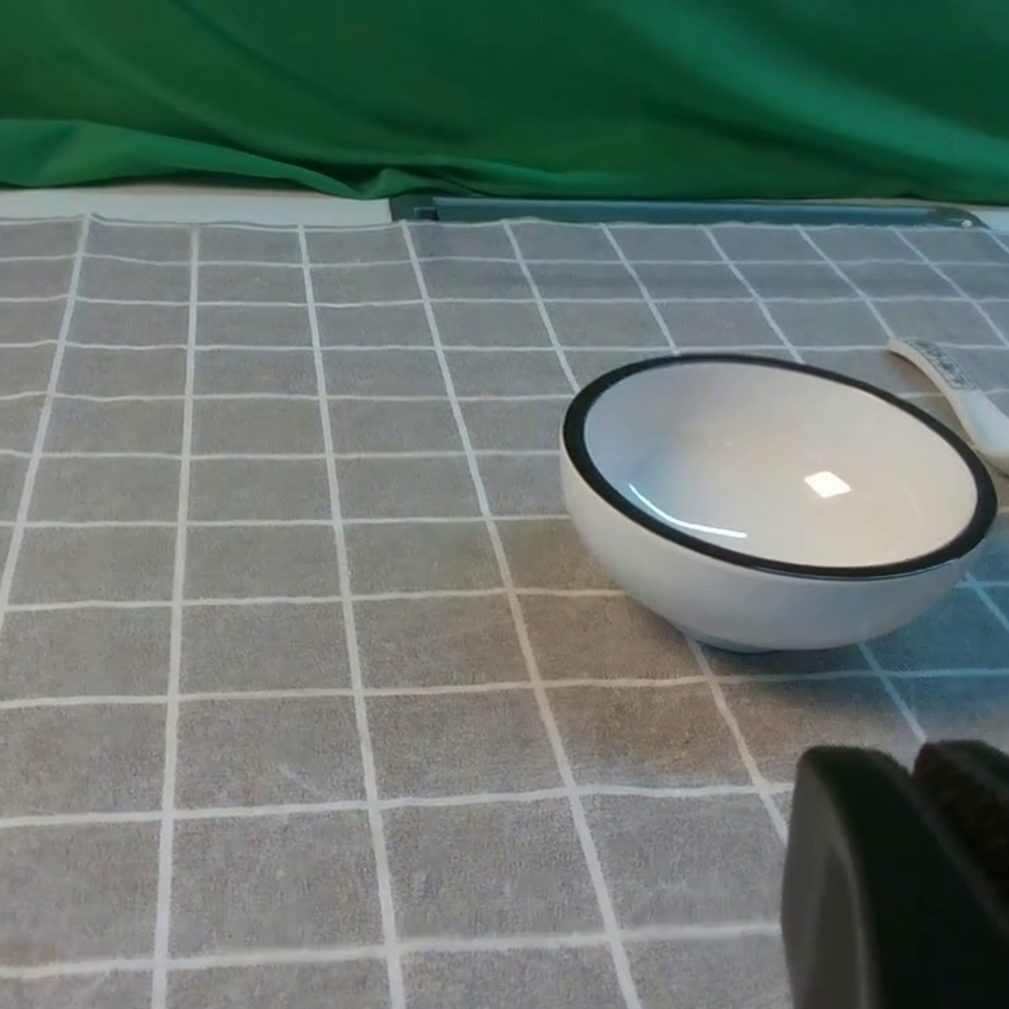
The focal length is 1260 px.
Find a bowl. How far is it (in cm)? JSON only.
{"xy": [784, 506], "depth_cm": 37.3}
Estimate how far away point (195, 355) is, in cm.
47.9
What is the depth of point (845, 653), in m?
0.359
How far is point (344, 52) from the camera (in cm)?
59.7
